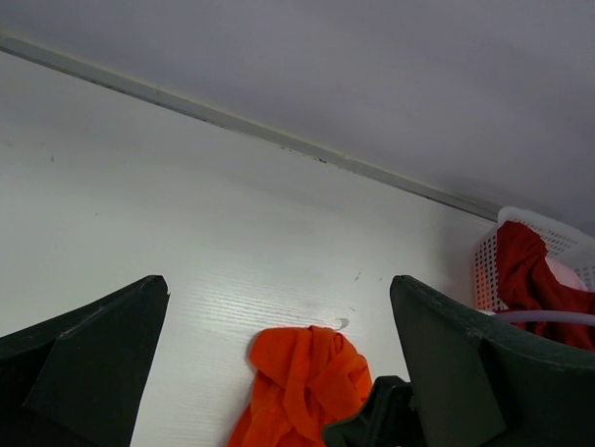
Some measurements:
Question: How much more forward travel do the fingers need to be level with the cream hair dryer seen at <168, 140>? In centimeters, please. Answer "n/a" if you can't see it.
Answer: n/a

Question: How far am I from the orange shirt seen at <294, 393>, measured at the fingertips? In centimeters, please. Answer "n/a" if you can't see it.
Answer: 33.2 cm.

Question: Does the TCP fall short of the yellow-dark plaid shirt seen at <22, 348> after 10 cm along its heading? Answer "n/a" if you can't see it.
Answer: n/a

